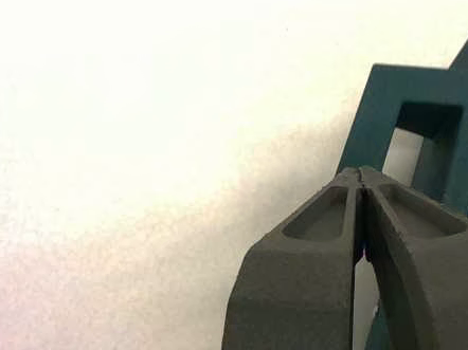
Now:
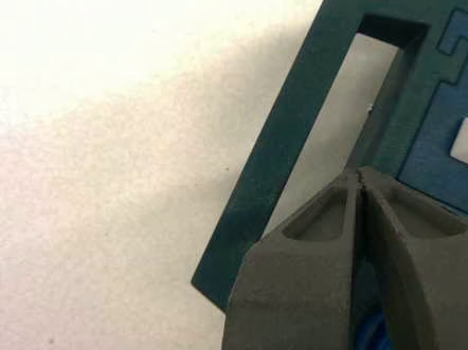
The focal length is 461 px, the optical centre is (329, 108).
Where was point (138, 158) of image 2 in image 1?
[163, 261]
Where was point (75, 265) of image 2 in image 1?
out of view
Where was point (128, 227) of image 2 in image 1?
[142, 338]
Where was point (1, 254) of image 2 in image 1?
out of view
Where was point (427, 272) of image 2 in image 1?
on the gripper
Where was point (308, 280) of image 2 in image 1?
on the gripper
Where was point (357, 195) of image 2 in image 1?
on the gripper
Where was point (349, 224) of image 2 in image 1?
on the gripper
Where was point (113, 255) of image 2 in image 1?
out of view
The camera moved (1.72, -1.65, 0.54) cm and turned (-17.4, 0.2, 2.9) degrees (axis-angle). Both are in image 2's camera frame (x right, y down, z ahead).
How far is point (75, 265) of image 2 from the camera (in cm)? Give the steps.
In image 1: out of view, so can't triangulate
Depth by eye ~ 22.9 cm
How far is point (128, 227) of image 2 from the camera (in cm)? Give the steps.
In image 1: (142, 338)
Lens distortion: small
Without the rotation = (142, 338) rotated by (17.4, -0.2, -2.9) degrees = (166, 190)
Parallax in x = 166 - 128 = 38 px
Pixels from centre = 166 - 329 = -163 px
Depth = (focal length * move right - pixels from centre * move ahead) / parallax = (461 * 1.72 - (-163) * 0.54) / 38 = (792.92 - (-88.02)) / 38 = 880.94 / 38 = 23.2 cm
